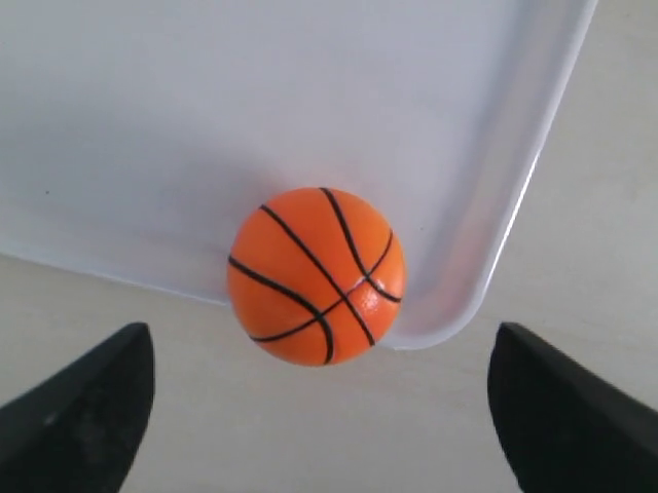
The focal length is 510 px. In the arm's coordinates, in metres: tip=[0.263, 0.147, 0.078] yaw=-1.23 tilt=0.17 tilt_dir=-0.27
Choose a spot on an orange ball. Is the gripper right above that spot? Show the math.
Orange ball: pixel (316, 276)
Where the gripper would land: (315, 318)
Error right in the picture: about 0.000 m
Error up in the picture: about 0.012 m
Picture right, in the arm's axes = (cos(yaw), sin(yaw)) = (cos(-1.23), sin(-1.23)) = (0.334, -0.942)
Picture up, in the arm's axes = (-sin(yaw), cos(yaw)) = (0.942, 0.334)
Move = error right * picture right + error up * picture up = 0.000 * (0.334, -0.942) + 0.012 * (0.942, 0.334) = (0.011, 0.004) m
Goal = tip + move = (0.263, 0.147) + (0.011, 0.004) = (0.274, 0.151) m
Length of the move = sqrt(0.011^2 + 0.004^2) = 0.012 m
Lined up (within 0.02 m)? 0.012 < 0.02, so yes
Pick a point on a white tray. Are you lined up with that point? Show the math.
White tray: pixel (156, 118)
Where the gripper would land: (315, 318)
Error right in the picture: about -0.054 m
Error up in the picture: about 0.054 m
Picture right, in the arm's axes = (cos(yaw), sin(yaw)) = (cos(-1.23), sin(-1.23)) = (0.334, -0.942)
Picture up, in the arm's axes = (-sin(yaw), cos(yaw)) = (0.942, 0.334)
Move = error right * picture right + error up * picture up = -0.054 * (0.334, -0.942) + 0.054 * (0.942, 0.334) = (0.033, 0.069) m
Goal = tip + move = (0.263, 0.147) + (0.033, 0.069) = (0.296, 0.216) m
Length of the move = sqrt(0.033^2 + 0.069^2) = 0.076 m
Lined up (within 0.02 m)? 0.076 >= 0.02, so no
